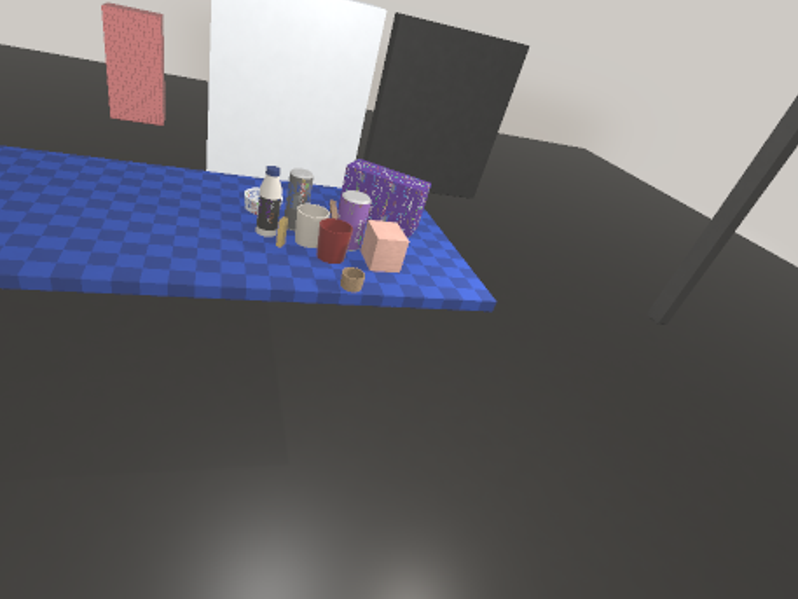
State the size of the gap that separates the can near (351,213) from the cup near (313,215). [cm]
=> 2.1
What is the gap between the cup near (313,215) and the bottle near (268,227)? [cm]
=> 3.9
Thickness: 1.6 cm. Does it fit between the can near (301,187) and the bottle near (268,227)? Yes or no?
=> Yes.
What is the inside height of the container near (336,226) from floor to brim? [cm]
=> 7.0
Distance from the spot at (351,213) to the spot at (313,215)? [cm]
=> 10.3
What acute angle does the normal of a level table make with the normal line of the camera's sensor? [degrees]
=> 59
